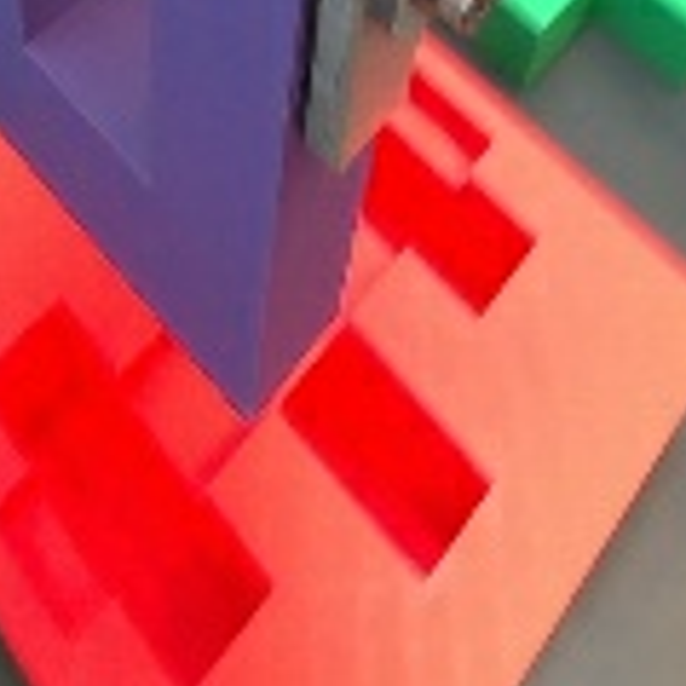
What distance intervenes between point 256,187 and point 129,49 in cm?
6.1

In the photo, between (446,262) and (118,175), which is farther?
(446,262)

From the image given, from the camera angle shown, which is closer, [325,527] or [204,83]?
[204,83]

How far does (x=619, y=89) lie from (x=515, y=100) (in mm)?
51

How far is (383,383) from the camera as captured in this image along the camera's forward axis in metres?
0.32

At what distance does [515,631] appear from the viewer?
280 mm

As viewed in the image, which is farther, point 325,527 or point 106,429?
point 106,429

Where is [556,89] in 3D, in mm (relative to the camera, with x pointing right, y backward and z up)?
(99, -436, 90)

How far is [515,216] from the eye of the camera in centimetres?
33.7

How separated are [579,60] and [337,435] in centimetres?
19.8

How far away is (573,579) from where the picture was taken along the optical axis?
0.944 feet

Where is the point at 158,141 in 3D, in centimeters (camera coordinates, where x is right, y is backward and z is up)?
(-3.6, -17.0, 2.9)

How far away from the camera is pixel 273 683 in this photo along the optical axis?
265 mm

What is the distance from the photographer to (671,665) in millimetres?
338

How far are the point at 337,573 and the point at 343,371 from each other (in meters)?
0.07

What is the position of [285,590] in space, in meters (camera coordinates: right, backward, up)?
(-0.018, -0.275, -0.055)

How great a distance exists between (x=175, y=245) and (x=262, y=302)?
0.98 inches

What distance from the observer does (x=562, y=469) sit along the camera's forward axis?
30.1 cm

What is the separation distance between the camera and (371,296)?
317 millimetres

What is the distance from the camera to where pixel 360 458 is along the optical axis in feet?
1.13

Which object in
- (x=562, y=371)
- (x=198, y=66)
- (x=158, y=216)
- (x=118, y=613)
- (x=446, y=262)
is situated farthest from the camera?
(x=446, y=262)

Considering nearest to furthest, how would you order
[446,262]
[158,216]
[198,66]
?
[198,66] < [158,216] < [446,262]

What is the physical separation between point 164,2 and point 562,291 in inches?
8.27
